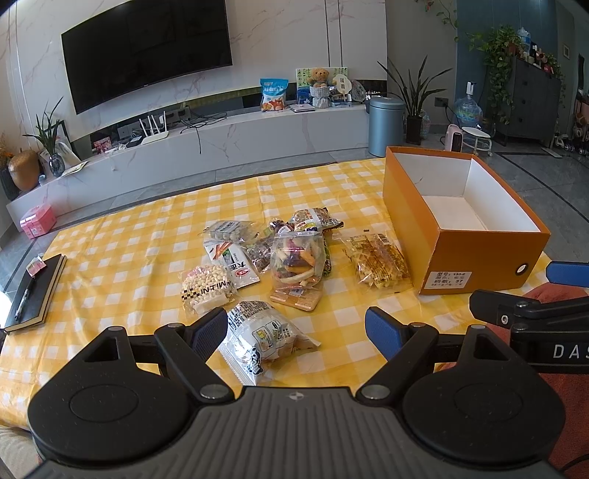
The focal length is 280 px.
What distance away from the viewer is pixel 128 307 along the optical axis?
1.260 ft

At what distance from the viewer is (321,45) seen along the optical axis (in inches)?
62.13

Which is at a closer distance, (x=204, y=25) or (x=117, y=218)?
(x=117, y=218)

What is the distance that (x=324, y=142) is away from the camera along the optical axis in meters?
1.807

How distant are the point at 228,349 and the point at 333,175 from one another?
0.513m

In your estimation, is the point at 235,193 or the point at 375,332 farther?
the point at 235,193

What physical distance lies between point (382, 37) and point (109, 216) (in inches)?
84.68

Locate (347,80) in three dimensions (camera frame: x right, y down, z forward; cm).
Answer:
(37.9, -122.1, 172.3)

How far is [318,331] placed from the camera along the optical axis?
339 mm

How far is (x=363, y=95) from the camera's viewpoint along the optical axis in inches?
70.59

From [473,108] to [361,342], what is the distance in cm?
249.1

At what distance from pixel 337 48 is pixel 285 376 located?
209.2cm

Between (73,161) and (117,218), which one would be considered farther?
(73,161)

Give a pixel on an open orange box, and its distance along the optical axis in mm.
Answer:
(475,258), 310 mm

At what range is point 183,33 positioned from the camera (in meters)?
1.253

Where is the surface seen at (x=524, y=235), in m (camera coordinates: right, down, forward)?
(0.313, -0.016, 0.281)

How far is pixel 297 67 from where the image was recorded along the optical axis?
166.1 cm

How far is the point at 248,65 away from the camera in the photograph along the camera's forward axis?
1577 mm
